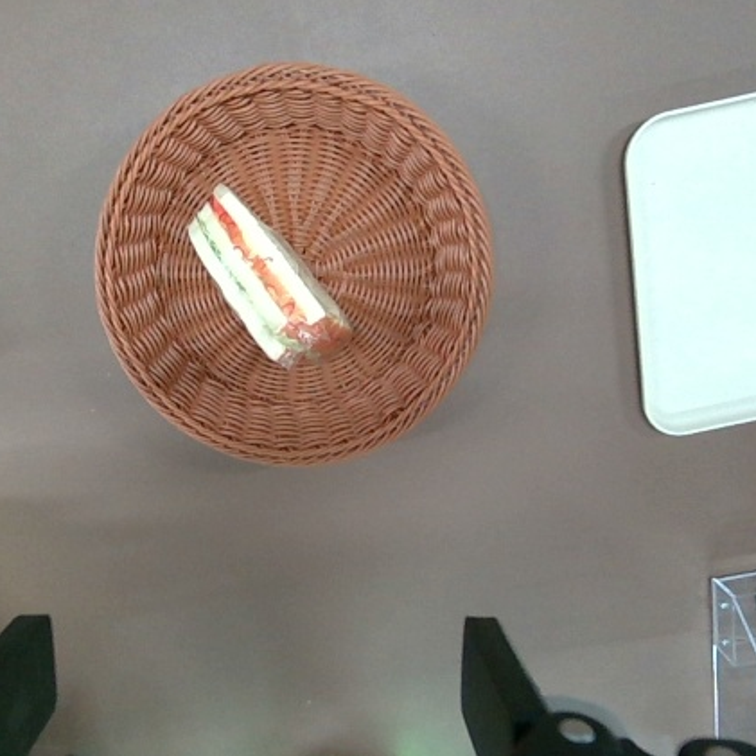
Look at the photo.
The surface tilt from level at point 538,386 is 0°.
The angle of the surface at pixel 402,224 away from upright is 86°.
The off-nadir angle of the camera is 16°.
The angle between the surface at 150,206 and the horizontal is 60°.
